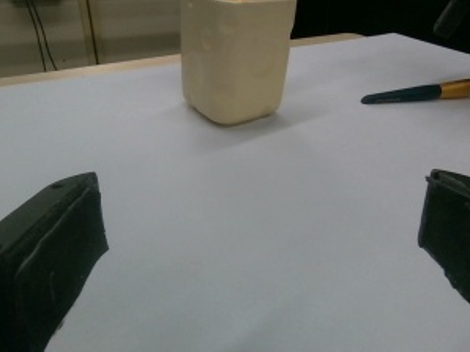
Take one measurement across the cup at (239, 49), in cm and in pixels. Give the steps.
Real size ≈ 9.6 cm
Endpoints: (182, 49), (289, 49)
Size in pixels = 289 - 182 = 107 px
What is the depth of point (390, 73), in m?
0.473
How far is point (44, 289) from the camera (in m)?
0.065
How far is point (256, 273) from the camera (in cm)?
18.3
